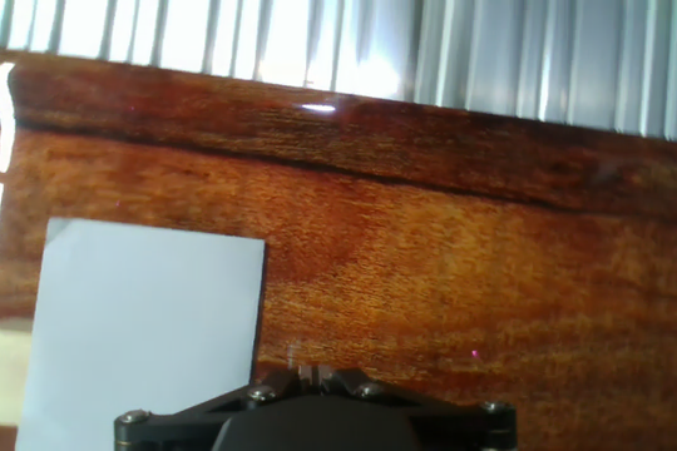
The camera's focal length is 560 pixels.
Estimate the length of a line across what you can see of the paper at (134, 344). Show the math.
Physical span ≈ 15.0 cm
Opposite edges: (33, 332), (251, 358)
Span in the image = √((251 - 33)² + (358 - 332)²) = 220 px
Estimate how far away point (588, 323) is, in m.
0.429
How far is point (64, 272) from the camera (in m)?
0.380
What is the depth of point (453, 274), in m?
0.431
